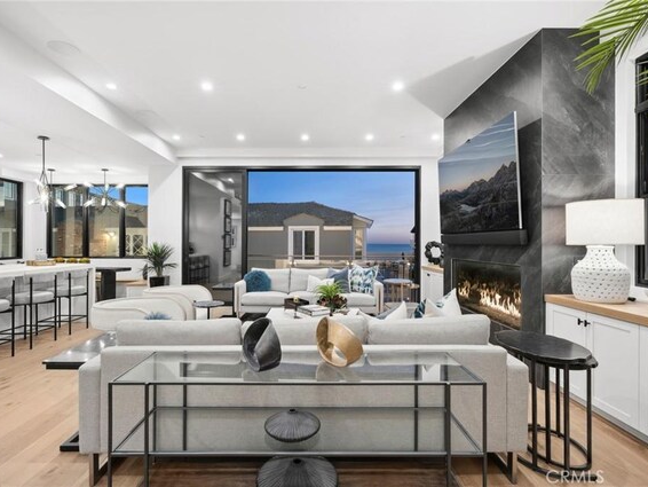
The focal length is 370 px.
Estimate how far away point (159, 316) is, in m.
2.365
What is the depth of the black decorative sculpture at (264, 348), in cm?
174.9
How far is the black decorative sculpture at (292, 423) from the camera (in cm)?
172.1
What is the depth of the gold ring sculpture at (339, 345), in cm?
182.2
